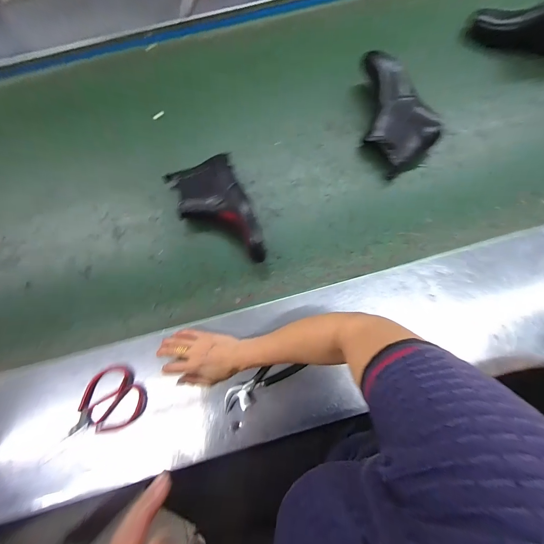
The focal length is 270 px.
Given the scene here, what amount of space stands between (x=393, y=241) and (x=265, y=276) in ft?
0.916

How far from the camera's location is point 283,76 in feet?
2.688

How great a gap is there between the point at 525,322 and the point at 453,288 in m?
0.135

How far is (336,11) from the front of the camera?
2.435 ft

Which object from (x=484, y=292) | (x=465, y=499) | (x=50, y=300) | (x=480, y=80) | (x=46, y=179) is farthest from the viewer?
(x=46, y=179)

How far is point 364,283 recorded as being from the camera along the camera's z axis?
1.718ft

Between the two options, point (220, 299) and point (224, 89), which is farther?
point (224, 89)

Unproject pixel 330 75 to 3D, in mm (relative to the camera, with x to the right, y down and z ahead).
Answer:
(176, -589, 821)

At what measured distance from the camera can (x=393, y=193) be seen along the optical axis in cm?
60.6

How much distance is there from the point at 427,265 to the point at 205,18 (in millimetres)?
844

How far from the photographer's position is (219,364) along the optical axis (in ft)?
1.530

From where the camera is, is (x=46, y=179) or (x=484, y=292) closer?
(x=484, y=292)

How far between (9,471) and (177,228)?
1.694 ft

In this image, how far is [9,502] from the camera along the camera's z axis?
443 mm

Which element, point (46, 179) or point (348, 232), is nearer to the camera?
point (348, 232)

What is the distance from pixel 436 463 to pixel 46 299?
69.7cm

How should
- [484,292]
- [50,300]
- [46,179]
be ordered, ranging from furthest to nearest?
[46,179]
[50,300]
[484,292]

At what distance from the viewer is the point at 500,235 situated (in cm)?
54.5

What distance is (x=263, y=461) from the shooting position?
46.8cm

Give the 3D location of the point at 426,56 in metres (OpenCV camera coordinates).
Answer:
(0.415, -0.578, 0.734)

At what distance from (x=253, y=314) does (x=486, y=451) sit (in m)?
0.409

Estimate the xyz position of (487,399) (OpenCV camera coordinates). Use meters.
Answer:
(0.121, 0.072, 0.153)

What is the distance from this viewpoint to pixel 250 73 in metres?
0.796
